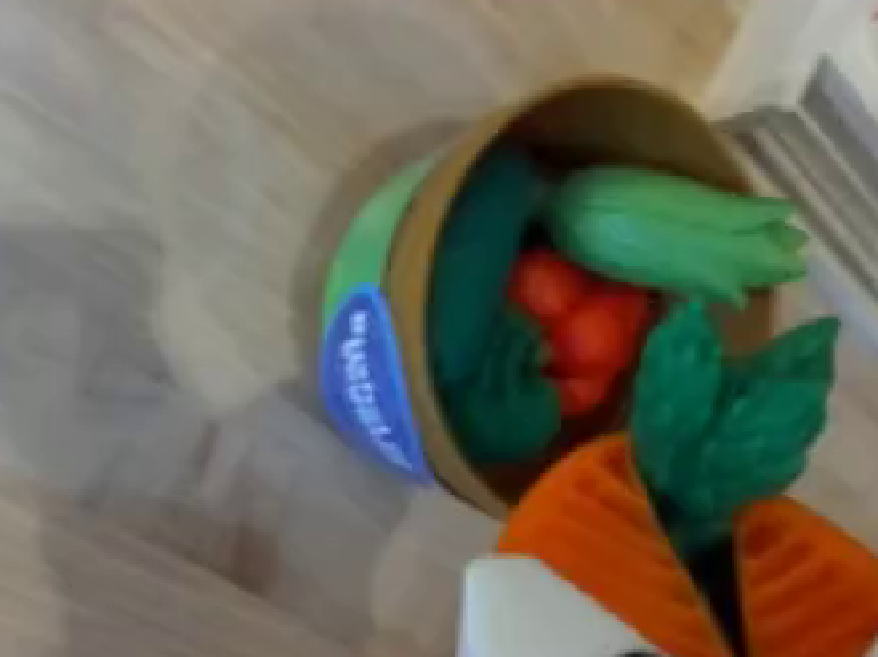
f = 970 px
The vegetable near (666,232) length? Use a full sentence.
The longest measurement of the vegetable near (666,232) is around 3.2 inches.
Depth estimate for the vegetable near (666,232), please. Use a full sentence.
Measured from the camera, the vegetable near (666,232) is 11.9 inches away.
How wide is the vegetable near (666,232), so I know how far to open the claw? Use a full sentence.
Width-wise, the vegetable near (666,232) comes in at 1.3 inches.
